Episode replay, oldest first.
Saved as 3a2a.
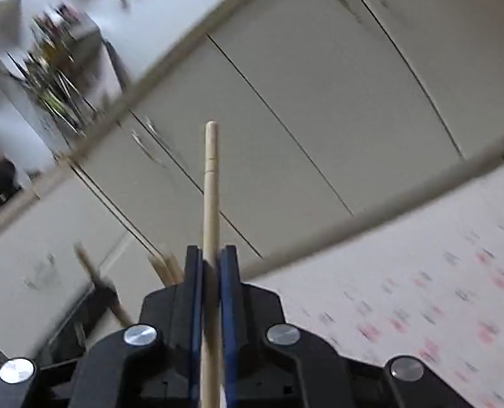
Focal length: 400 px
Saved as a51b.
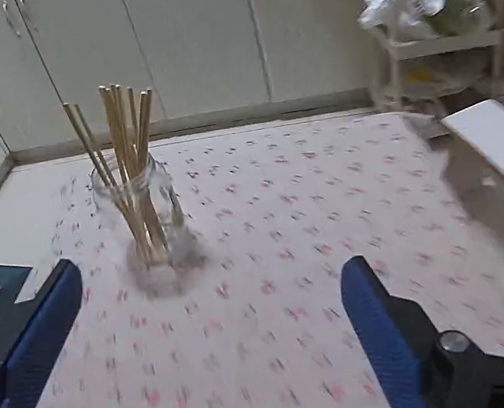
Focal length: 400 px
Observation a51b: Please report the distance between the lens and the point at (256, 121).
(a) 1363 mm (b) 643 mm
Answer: (a) 1363 mm
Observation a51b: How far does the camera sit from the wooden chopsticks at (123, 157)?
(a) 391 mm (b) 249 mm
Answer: (a) 391 mm
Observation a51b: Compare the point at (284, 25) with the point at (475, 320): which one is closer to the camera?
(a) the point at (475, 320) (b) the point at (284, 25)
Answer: (a) the point at (475, 320)
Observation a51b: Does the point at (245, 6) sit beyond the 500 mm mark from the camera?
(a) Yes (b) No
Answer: (a) Yes
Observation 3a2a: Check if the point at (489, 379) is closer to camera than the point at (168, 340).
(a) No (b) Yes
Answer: (a) No
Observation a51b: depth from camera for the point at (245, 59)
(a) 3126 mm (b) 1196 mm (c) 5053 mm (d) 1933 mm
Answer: (b) 1196 mm
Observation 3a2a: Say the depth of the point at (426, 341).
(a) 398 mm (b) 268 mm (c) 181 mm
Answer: (b) 268 mm
